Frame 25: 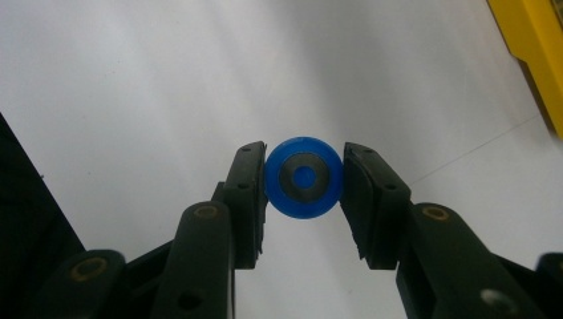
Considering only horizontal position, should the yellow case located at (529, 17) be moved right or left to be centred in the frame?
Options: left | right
left
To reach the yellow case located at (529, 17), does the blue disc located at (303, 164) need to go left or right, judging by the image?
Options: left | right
right
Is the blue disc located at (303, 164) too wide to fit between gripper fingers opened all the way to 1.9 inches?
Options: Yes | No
No
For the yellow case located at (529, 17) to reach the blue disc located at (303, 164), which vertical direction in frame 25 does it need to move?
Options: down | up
down
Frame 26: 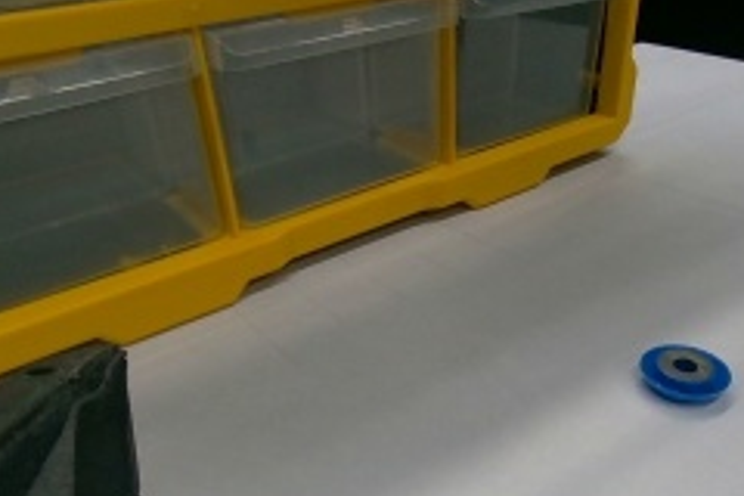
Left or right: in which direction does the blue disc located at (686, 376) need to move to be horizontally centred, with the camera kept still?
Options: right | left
left
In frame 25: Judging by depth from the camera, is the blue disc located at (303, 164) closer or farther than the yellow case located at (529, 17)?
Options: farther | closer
closer
